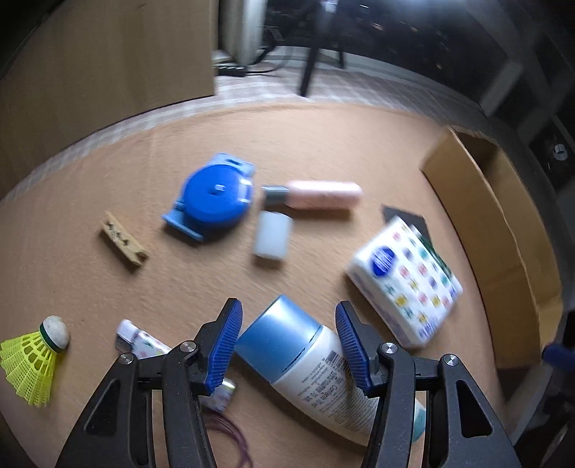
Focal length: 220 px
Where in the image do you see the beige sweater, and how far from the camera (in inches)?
I don't see the beige sweater anywhere in the frame.

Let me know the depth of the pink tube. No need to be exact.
Depth: 6 inches.

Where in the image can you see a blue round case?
<212, 198>

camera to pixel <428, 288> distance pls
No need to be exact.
The camera is 5 inches from pixel <428, 288>.

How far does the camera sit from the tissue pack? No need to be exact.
5 inches from the camera.

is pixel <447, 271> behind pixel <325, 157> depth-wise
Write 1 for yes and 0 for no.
0

